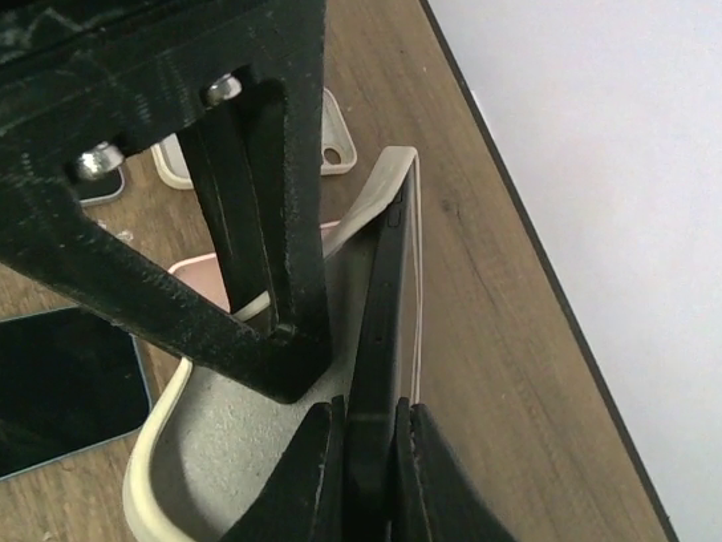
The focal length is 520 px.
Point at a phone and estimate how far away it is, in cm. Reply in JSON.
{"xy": [48, 385], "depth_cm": 25.0}
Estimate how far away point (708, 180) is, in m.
0.412
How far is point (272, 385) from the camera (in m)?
0.103
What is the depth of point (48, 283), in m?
0.067
